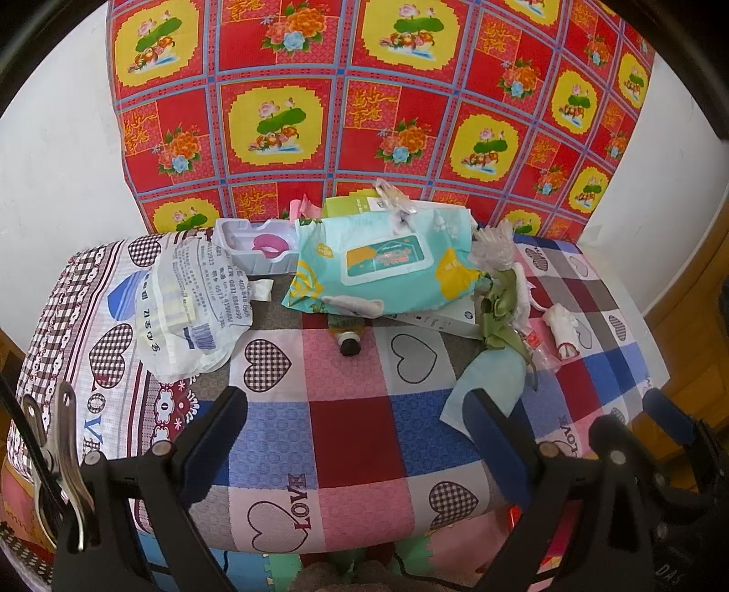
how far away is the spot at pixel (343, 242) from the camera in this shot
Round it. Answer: around 32cm
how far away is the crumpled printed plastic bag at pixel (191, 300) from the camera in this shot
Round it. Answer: around 24cm
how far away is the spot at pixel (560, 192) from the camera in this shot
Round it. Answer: around 39cm
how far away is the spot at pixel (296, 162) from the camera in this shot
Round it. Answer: around 32cm
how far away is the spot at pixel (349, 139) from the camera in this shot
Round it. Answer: around 30cm
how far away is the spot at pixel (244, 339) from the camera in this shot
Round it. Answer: around 27cm
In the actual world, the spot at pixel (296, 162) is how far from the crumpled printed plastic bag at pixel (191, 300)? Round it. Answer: around 22cm
